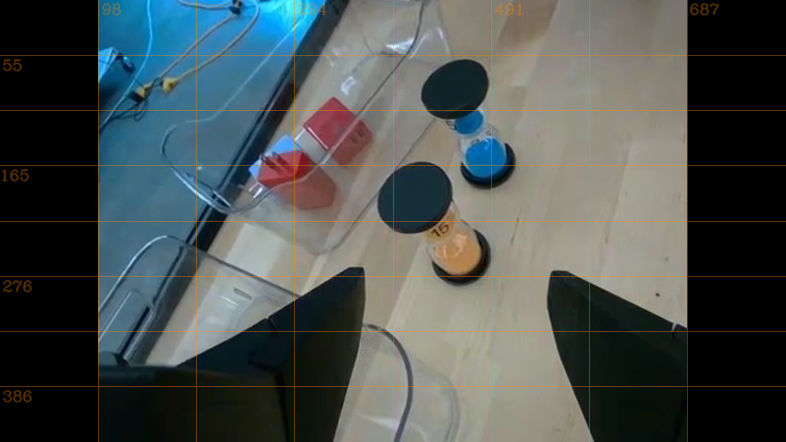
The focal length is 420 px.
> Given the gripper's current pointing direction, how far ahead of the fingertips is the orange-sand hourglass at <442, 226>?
13.7 cm.
